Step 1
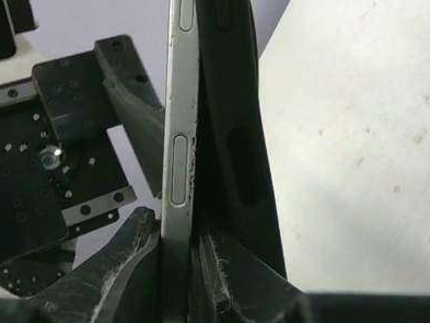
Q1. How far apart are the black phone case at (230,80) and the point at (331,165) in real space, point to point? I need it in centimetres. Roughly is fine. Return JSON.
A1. {"result_cm": 41}

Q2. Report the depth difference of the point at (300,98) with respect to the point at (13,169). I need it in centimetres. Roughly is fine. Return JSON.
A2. {"result_cm": 35}

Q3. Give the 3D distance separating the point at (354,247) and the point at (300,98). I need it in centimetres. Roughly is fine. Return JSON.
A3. {"result_cm": 22}

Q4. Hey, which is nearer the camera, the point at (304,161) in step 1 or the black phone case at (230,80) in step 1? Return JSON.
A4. {"result": "black phone case at (230,80) in step 1"}

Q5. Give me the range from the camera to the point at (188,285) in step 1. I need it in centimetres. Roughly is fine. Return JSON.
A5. {"result_cm": 12}

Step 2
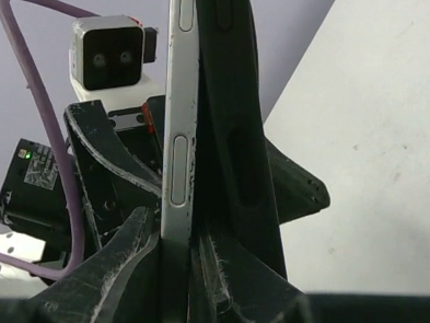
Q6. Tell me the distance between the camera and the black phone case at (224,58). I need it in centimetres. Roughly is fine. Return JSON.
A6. {"result_cm": 11}

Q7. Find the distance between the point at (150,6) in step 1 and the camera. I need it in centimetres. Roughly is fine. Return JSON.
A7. {"result_cm": 69}

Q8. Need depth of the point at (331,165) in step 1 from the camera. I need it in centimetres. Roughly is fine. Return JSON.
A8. {"result_cm": 51}

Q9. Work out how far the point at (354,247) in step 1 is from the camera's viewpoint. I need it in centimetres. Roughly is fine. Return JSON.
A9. {"result_cm": 44}

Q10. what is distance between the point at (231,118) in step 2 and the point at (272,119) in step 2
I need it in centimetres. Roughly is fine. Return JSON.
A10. {"result_cm": 64}

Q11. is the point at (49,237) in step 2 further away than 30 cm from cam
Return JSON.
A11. {"result": true}

